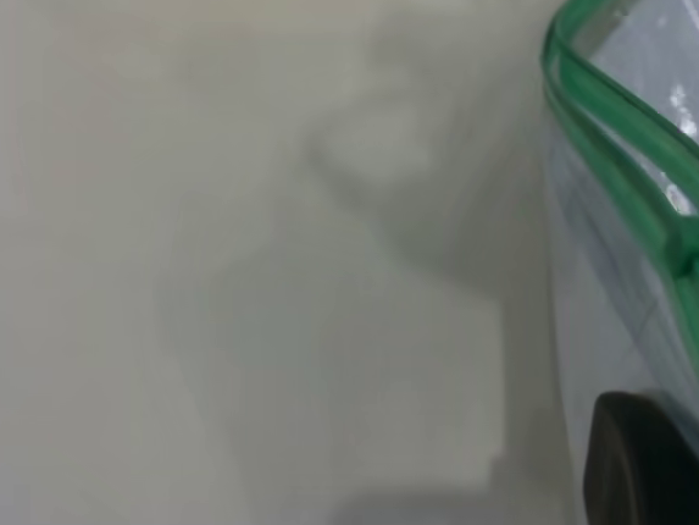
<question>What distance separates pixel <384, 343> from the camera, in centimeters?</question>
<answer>25.8 cm</answer>
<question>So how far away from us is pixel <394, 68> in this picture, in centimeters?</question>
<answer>29.3 cm</answer>
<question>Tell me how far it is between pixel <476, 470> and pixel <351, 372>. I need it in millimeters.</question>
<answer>52 mm</answer>
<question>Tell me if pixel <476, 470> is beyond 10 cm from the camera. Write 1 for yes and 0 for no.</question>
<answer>1</answer>
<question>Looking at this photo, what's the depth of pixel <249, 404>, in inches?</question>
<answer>10.1 in</answer>
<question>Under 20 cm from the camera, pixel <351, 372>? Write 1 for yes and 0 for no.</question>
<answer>0</answer>
